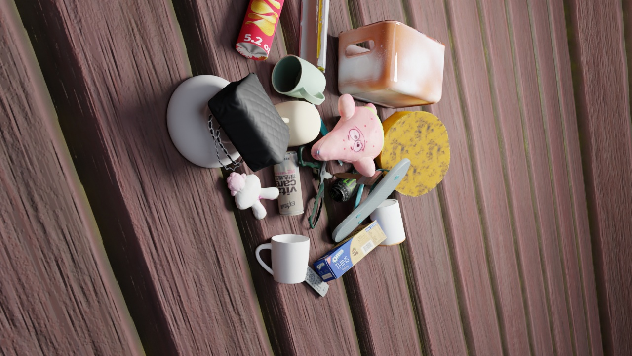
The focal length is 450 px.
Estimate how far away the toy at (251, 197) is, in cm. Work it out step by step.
Edges: (231, 173), (275, 199)
Actual size ≈ 10.4 cm
Size in pixels = √((275 - 231)² + (199 - 173)²) = 51 px
Distance from the camera = focal length × actual size / size in pixels = 450 × 10.4 / 51 = 91.8 cm
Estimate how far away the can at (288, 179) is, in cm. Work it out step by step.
Edges: (287, 151), (294, 215)
Actual size ≈ 13.8 cm
Size in pixels = √((294 - 287)² + (215 - 151)²) = 64 px
Distance from the camera = focal length × actual size / size in pixels = 450 × 13.8 / 64 = 97.0 cm
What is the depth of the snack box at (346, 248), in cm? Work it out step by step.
Edges: (318, 275), (381, 228)
Actual size ≈ 19.1 cm
Size in pixels = √((381 - 318)² + (275 - 228)²) = 79 px
Distance from the camera = focal length × actual size / size in pixels = 450 × 19.1 / 79 = 108.8 cm
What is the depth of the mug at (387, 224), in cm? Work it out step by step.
Edges: (385, 199), (394, 245)
Actual size ≈ 12.3 cm
Size in pixels = √((394 - 385)² + (245 - 199)²) = 47 px
Distance from the camera = focal length × actual size / size in pixels = 450 × 12.3 / 47 = 117.8 cm
